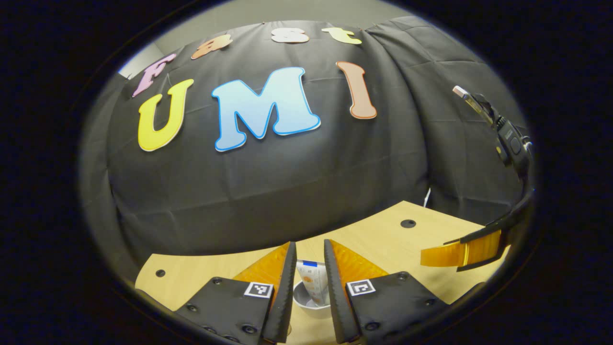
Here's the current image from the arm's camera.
Prompt: How much distance separates the camera from the point at (x=225, y=83)?
1) 7.1 inches
2) 18.2 inches
3) 4.4 inches
4) 11.4 inches
Response: 2

Prompt: Which is nearest the camera out of the point at (x=405, y=207) and the point at (x=393, y=93)?
1) the point at (x=405, y=207)
2) the point at (x=393, y=93)
Response: 1

Prompt: By how much does the camera's distance to the point at (x=415, y=178) exceed its distance to the point at (x=316, y=87)?
1) 10.3 inches
2) 4.8 inches
Response: 1

Prompt: Identify whichever of the point at (x=224, y=258) and the point at (x=327, y=103) lies farther from the camera.
1) the point at (x=327, y=103)
2) the point at (x=224, y=258)
Response: 1

